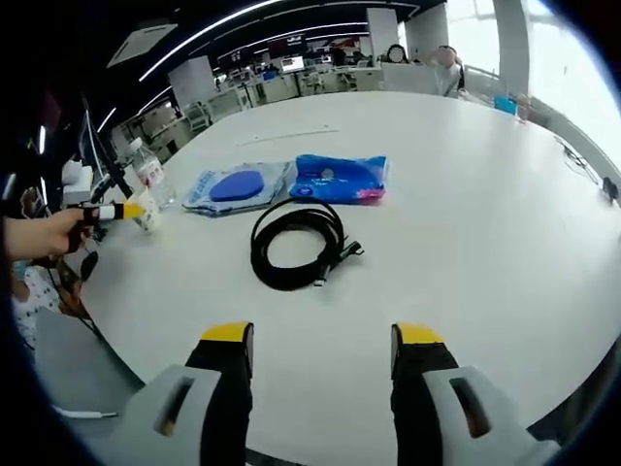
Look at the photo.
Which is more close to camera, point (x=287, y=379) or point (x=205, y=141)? point (x=287, y=379)
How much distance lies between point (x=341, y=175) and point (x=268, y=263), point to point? ~16.4 cm
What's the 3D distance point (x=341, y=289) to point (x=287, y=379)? ~9.5 cm
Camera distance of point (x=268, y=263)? ~20.9 cm
